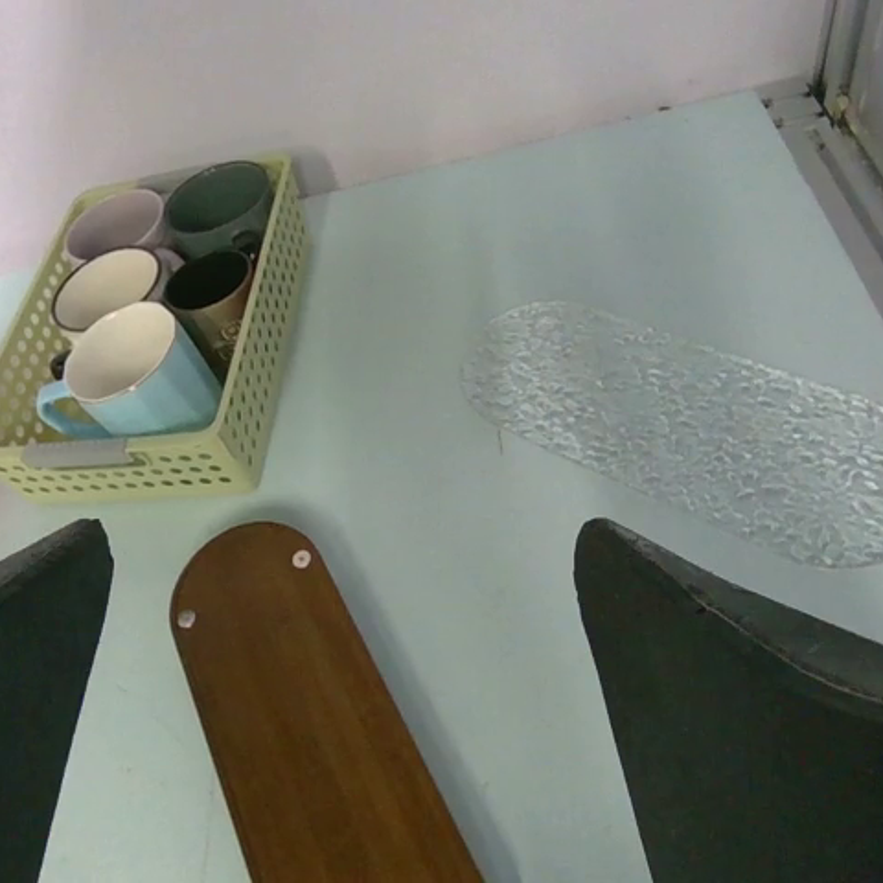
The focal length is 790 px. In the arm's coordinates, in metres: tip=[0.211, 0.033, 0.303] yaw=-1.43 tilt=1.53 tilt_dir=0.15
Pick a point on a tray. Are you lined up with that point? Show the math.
Tray: at (300, 681)
Spot straight below the gripper: (542, 836)
Offset right in the picture: about -0.116 m
Offset up in the picture: about 0.080 m
Picture right, in the arm's axes = (cos(yaw), sin(yaw)) = (cos(-1.43), sin(-1.43)) = (0.140, -0.990)
Picture up, in the arm's axes = (-sin(yaw), cos(yaw)) = (0.990, 0.140)
Move = offset right * picture right + offset up * picture up = -0.116 * (0.140, -0.990) + 0.080 * (0.990, 0.140) = (0.063, 0.126) m
Target = tip + move = (0.211, 0.033) + (0.063, 0.126) = (0.274, 0.159) m
Length of the move = sqrt(0.063^2 + 0.126^2) = 0.141 m
Lined up (within 0.02 m)? 0.141 >= 0.02, so no
